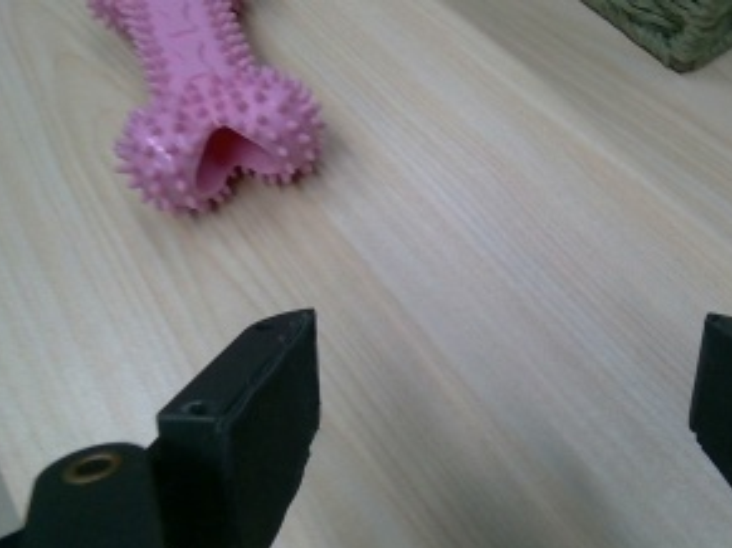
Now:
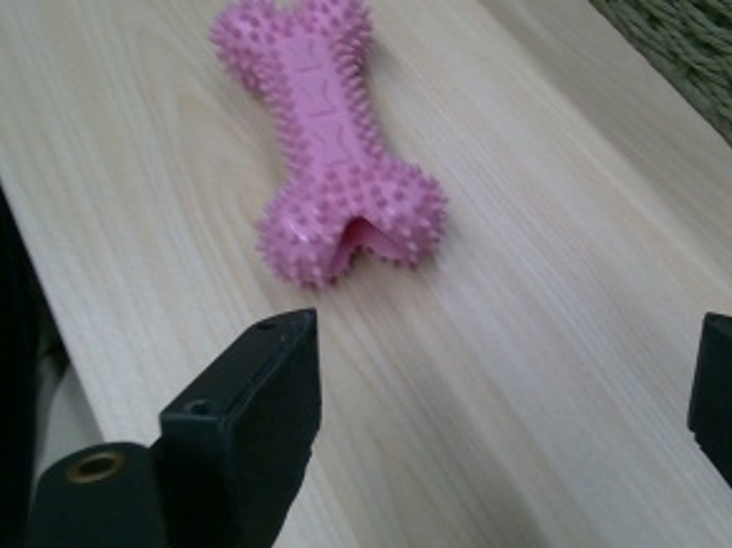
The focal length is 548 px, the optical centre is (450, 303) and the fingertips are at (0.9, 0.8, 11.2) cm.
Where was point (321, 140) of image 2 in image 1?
[181, 57]
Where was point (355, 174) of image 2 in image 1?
[216, 84]
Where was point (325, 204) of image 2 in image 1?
[183, 115]
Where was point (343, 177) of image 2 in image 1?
[203, 88]
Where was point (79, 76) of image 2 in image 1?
out of view
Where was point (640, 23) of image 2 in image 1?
out of view
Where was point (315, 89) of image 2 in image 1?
[175, 11]
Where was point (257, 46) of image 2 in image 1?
out of view
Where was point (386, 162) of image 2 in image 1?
[249, 70]
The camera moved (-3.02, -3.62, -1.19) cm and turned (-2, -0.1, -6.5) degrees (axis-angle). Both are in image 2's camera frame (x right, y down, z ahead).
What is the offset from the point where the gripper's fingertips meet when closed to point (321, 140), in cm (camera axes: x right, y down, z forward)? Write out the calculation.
Same point in image 1: (181, 57)
Lens distortion: small
Without the rotation = (181, 57) rotated by (2, 0.1, 6.5) degrees = (209, 4)
Parallax in y = 4 − 140 = -136 px
Pixels from centre = 4 − 303 = -299 px
Depth = (focal length × move down − pixels from centre × move ahead) / parallax = (548 × (-3.62) − (-299) × (-1.19)) / (-136) = (-1983.76 − 355.81) / (-136) = -2339.57 / (-136) = 17.2 cm
Right of the camera = (x − centre x) × depth / focal length = (321 − 450) × 17.2 / 548 = -4.0 cm
Down from the camera = (y − centre y) × depth / focal length = (140 − 303) × 17.2 / 548 = -5.1 cm
From the fingertips = (right, down, depth) − fingertips = (-4.0, -5.1, 17.2) − (0.9, 0.8, 11.2) = (-4.9, -5.9, 6.0) cm
Would closing now pinch that exact spot? no
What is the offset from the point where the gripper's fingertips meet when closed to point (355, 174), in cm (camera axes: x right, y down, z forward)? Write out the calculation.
Same point in image 1: (216, 84)
Lens distortion: small
Without the rotation = (216, 84) rotated by (2, 0.1, 6.5) degrees = (241, 36)
Parallax in y = 36 − 174 = -138 px
Pixels from centre = 36 − 303 = -267 px
Depth = (focal length × move down − pixels from centre × move ahead) / parallax = (548 × (-3.62) − (-267) × (-1.19)) / (-138) = (-1983.76 − 317.73) / (-138) = -2301.49 / (-138) = 16.7 cm
Right of the camera = (x − centre x) × depth / focal length = (355 − 450) × 16.7 / 548 = -2.9 cm
Down from the camera = (y − centre y) × depth / focal length = (174 − 303) × 16.7 / 548 = -3.9 cm
From the fingertips = (right, down, depth) − fingertips = (-2.9, -3.9, 16.7) − (0.9, 0.8, 11.2) = (-3.8, -4.7, 5.5) cm
Would closing now pinch that exact spot? no
